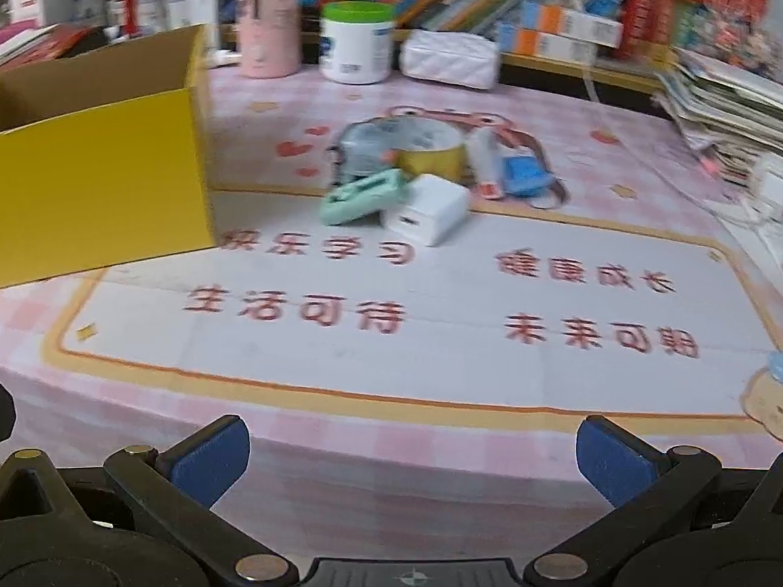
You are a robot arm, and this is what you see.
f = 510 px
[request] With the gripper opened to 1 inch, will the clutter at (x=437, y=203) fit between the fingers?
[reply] No
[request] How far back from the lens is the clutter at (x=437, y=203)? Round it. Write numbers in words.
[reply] Fourteen inches
